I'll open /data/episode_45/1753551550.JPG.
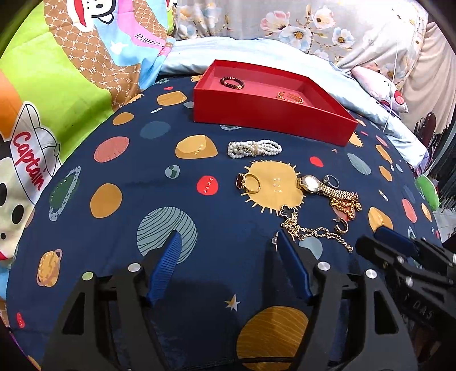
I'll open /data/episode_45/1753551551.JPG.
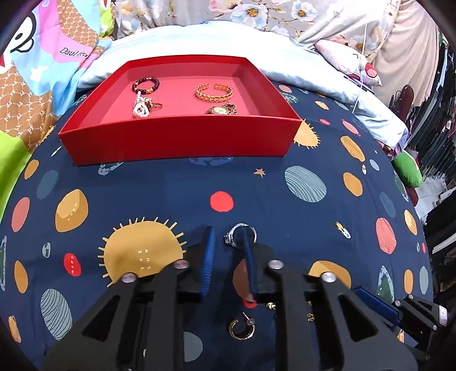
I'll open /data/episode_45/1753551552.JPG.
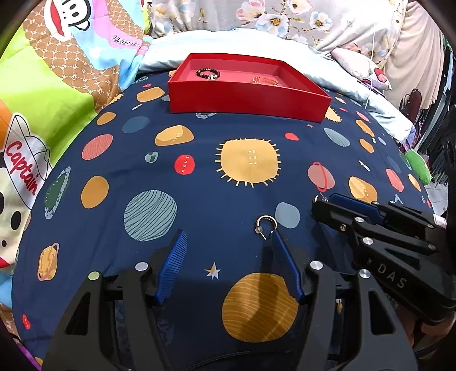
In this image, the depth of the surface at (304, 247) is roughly 12.5 cm.
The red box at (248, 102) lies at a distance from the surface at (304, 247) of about 19.2 cm.
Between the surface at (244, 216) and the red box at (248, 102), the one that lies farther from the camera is the red box at (248, 102).
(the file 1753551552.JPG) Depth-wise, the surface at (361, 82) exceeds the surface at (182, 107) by 43.8 cm.
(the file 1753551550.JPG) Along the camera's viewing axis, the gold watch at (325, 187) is 16.9 cm out.
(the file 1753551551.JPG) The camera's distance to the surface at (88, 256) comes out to 9.7 cm.
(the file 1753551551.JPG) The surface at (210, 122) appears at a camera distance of 13.4 cm.
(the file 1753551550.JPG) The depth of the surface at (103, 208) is 12.5 cm.
